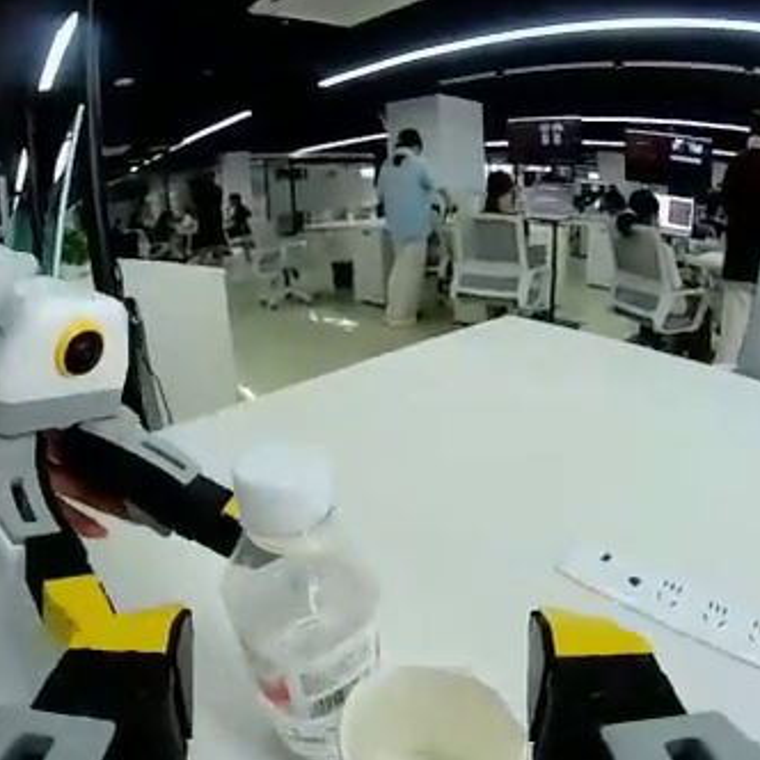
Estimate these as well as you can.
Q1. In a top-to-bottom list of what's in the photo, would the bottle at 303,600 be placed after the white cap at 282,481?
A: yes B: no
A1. A: yes

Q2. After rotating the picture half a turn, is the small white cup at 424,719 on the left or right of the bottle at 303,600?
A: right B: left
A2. B: left

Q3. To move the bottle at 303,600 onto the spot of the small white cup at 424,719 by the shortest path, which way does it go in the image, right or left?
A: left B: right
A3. B: right

